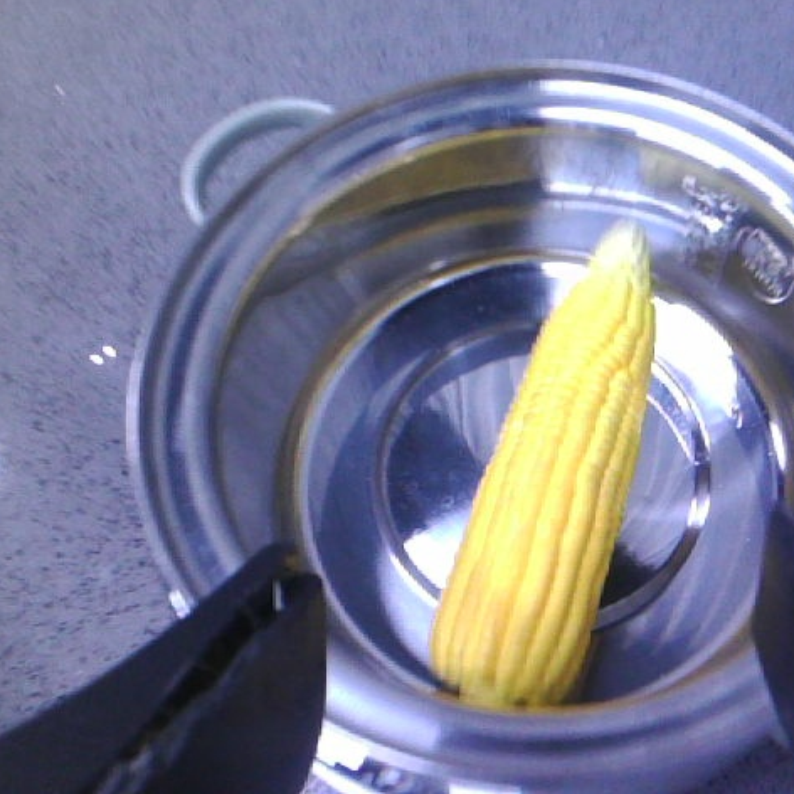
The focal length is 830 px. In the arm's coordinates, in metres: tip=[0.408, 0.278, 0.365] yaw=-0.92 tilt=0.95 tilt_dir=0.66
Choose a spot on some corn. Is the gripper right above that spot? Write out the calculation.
Corn: pixel (510, 641)
Going straight down, the gripper lands at: (545, 736)
Offset right in the image ≈ -0.010 m
Offset up in the image ≈ 0.031 m
Image right, in the arm's axes = (cos(yaw), sin(yaw)) = (cos(-0.92), sin(-0.92)) = (0.606, -0.796)
Image up, in the arm's axes = (-sin(yaw), cos(yaw)) = (0.796, 0.606)
Move = offset right × image right + offset up × image up = -0.010 × (0.606, -0.796) + 0.031 × (0.796, 0.606) = (0.019, 0.027) m
Goal = tip + move = (0.408, 0.278) + (0.019, 0.027) = (0.427, 0.305) m
Distance to move = √(0.019² + 0.027²) = 0.033 m
Lined up (within 0.02 m)? 0.033 ≥ 0.02, so no
